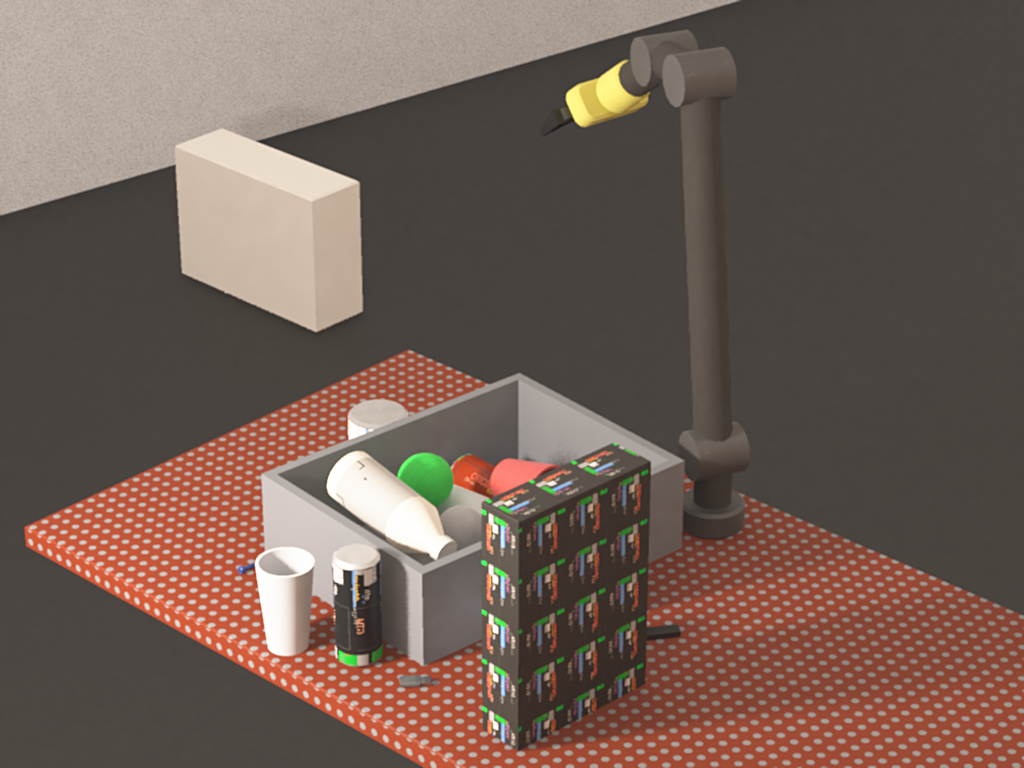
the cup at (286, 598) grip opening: 0.06 m
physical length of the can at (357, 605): 0.14 m
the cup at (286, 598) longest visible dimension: 0.12 m
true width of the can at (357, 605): 0.05 m
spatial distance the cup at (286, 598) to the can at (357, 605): 0.08 m
